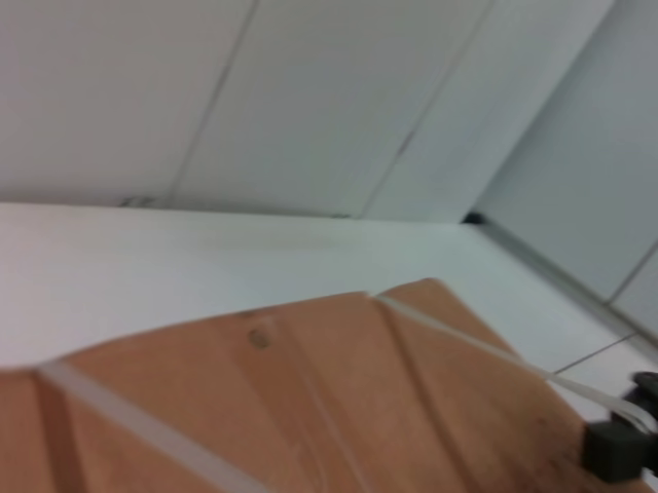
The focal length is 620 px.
Q1. pixel column 365, row 209 or pixel column 37, row 216 nearer to camera
A1. Pixel column 37, row 216

Q2. Give me the range from the camera to pixel column 97, row 63. In centimetres, please.
A2. Approximately 64.9 centimetres

Q3. Checking: how far is pixel column 532, row 78 from my camera right now? In centimetres, please.
A3. Approximately 123.8 centimetres

Q4. Which one is closer up, pixel column 582, row 220 or pixel column 392, row 180?
A4. Pixel column 392, row 180

Q5. Tell me the distance from the camera to pixel column 437, row 201. In centimetres, please.
A5. Approximately 130.5 centimetres

Q6. How far are pixel column 437, row 201 and pixel column 392, row 180 from each other? In centimetres, please.
A6. Approximately 20.1 centimetres

